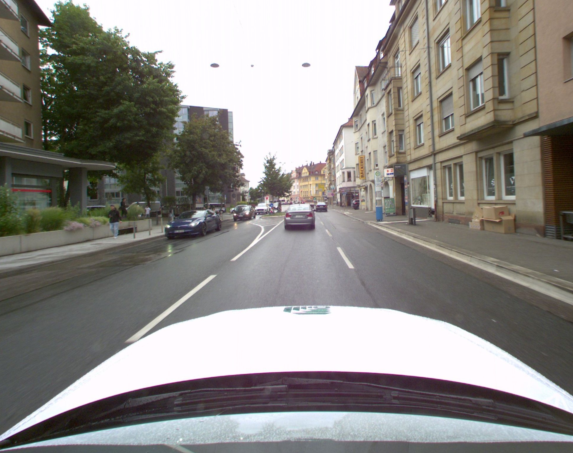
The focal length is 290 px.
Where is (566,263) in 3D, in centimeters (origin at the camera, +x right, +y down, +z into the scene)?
(579, 75, 565)

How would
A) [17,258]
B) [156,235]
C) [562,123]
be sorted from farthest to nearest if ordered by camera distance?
[156,235] → [17,258] → [562,123]

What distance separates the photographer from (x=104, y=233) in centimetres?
1679

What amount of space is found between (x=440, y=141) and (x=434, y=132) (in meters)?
0.85

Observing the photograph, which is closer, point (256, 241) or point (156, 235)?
point (256, 241)

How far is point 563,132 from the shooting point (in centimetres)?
767

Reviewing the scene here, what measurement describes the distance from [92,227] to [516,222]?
19578mm

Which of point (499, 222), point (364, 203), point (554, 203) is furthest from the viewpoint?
point (364, 203)

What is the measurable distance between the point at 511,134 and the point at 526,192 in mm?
2184

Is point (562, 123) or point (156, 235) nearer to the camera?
point (562, 123)

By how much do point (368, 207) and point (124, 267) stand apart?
32.1 meters

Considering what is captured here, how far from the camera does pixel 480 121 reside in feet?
33.7

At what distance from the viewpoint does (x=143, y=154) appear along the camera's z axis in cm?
2764

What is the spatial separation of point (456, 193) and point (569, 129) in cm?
703

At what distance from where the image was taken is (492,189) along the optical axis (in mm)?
11637

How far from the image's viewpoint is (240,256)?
27.7ft

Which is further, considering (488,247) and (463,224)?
(463,224)

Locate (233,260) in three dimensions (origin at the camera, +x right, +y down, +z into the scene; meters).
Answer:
(-1.38, 0.86, 7.91)

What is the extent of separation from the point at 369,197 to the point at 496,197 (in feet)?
76.3

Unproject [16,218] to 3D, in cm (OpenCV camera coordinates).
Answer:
(-1085, -40, 1224)

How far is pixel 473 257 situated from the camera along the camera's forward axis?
7.01 m

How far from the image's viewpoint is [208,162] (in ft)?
96.6

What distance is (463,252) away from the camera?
7.46 m
